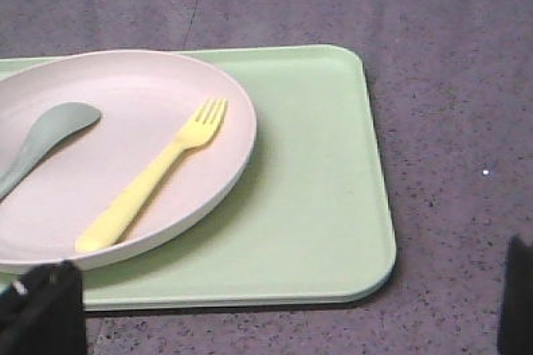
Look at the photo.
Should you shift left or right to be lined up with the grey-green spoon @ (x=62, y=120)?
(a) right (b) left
b
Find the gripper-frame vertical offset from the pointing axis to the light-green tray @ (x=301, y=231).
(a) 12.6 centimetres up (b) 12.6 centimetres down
b
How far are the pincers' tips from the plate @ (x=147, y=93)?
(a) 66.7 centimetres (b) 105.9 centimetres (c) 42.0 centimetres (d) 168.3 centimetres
c
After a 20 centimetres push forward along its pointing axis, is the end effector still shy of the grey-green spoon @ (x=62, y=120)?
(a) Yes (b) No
a
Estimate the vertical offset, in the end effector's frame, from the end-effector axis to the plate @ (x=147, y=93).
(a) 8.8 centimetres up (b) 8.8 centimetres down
b
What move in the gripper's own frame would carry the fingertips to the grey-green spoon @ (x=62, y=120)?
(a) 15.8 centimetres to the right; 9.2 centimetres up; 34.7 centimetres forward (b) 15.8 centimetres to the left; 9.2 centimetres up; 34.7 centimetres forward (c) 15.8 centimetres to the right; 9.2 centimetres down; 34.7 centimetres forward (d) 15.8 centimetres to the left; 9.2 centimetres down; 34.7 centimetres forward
d
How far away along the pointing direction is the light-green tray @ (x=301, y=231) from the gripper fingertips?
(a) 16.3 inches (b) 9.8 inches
b
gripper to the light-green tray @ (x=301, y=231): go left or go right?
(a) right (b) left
a
